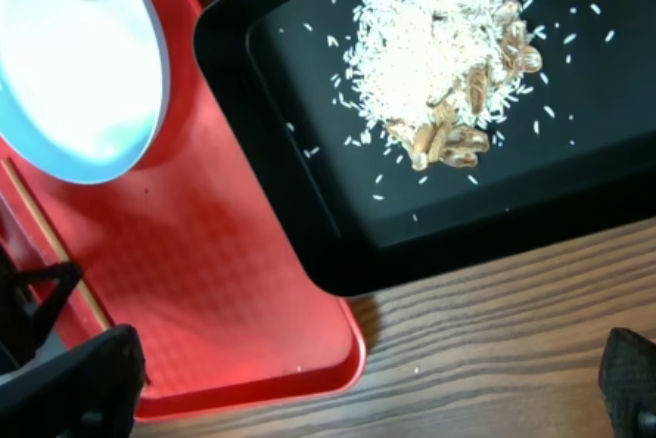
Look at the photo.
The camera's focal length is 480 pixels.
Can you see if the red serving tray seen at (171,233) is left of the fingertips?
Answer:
yes
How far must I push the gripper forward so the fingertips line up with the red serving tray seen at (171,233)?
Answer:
24.6 cm in the pointing direction.
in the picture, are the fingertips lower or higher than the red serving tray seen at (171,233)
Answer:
The fingertips are lower in the picture.
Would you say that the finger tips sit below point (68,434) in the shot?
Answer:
No.
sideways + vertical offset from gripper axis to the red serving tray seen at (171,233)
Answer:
You'd move 15.7 cm left and 12.5 cm down.
